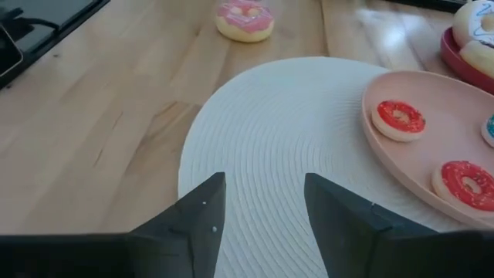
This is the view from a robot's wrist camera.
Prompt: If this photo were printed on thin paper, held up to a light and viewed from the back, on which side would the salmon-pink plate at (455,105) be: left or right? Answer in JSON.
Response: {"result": "left"}

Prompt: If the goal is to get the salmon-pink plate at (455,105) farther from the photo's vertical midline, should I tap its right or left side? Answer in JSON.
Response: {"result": "left"}

